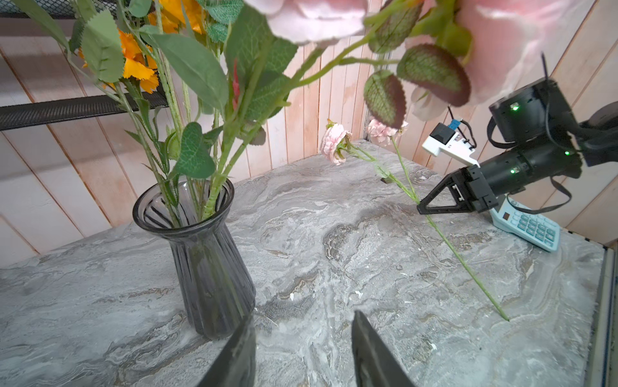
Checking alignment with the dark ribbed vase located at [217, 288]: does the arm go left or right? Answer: Left
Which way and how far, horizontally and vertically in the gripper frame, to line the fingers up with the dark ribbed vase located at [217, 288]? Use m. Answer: 0.107m left, 0.127m down
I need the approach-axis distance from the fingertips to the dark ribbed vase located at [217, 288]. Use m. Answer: 0.131m
